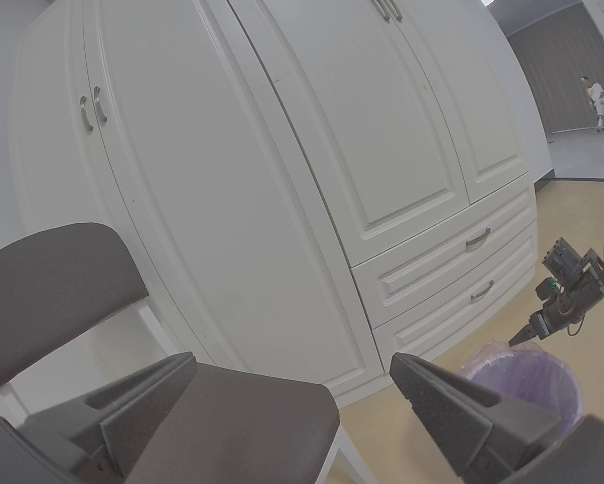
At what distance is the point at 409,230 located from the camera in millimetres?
492

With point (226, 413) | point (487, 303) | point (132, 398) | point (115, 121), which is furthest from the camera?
point (487, 303)

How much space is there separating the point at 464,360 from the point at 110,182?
3.560 ft

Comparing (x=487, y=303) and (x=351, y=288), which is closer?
(x=351, y=288)

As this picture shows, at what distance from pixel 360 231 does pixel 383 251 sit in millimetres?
76

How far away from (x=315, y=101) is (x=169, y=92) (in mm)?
317

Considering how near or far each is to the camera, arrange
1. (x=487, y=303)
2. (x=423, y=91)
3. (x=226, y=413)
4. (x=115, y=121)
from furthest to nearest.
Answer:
(x=487, y=303) > (x=423, y=91) > (x=115, y=121) > (x=226, y=413)

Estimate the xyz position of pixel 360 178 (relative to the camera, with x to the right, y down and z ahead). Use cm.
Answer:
(12.8, -13.8, 45.5)

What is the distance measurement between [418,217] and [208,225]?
48.2 centimetres

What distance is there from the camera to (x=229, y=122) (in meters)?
0.395

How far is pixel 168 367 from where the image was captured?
0.069 m

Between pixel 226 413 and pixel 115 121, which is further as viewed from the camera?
pixel 115 121

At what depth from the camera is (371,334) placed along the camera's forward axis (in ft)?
1.711

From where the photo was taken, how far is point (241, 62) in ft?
1.234

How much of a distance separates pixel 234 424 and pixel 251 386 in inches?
2.46

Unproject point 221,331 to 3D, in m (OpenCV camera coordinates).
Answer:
(-0.188, 0.208, 0.462)

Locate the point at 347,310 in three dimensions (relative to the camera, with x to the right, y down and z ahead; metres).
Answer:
(0.111, 0.162, 0.498)

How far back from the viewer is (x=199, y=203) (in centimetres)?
41.2

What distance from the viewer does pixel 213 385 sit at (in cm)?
27.7

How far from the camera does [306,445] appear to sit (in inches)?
5.92

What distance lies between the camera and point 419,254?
0.503 m

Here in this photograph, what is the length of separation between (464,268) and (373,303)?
1.000ft

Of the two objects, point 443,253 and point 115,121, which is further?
point 443,253
